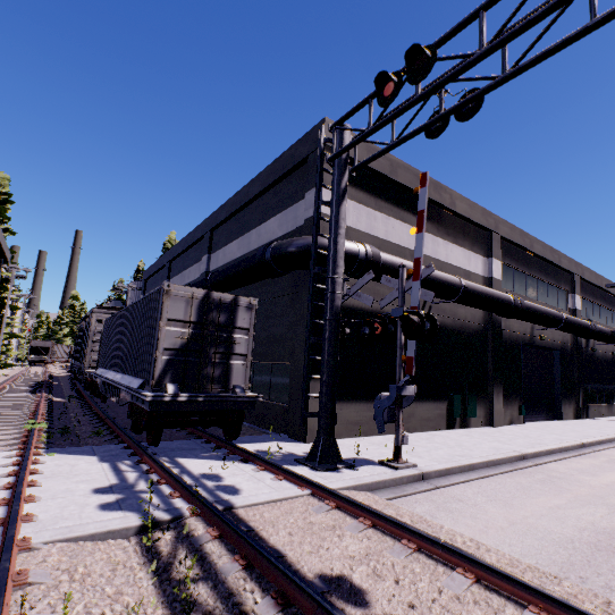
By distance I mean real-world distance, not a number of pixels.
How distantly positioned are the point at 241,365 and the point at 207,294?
213cm

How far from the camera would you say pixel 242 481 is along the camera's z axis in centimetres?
707

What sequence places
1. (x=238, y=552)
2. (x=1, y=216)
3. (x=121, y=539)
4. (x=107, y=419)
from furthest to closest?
(x=1, y=216) > (x=107, y=419) > (x=121, y=539) > (x=238, y=552)

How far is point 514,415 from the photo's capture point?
1874cm

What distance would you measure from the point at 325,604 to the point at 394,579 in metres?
1.27

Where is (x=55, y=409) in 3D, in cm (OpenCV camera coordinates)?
(-1068, 432, 1571)

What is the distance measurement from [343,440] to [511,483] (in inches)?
193

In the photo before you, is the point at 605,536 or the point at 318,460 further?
the point at 318,460

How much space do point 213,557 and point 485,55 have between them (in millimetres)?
8617

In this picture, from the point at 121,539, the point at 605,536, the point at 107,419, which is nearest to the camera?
the point at 121,539

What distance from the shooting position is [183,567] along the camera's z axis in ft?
12.5

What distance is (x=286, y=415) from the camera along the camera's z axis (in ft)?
40.8

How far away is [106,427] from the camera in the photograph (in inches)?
463

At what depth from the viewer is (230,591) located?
3755 millimetres

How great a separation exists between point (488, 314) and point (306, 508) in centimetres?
1554

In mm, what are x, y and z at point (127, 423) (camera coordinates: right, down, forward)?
(-6249, 4062, 12811)

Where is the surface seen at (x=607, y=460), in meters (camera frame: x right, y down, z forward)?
(10.49, 5.33, 12.19)

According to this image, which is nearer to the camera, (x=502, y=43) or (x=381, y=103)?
(x=502, y=43)

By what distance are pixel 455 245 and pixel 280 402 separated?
10983 mm

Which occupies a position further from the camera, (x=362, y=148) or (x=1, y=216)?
(x=1, y=216)

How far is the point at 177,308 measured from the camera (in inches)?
361

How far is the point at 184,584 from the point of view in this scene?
388 cm

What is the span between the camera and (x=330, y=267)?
9314 mm
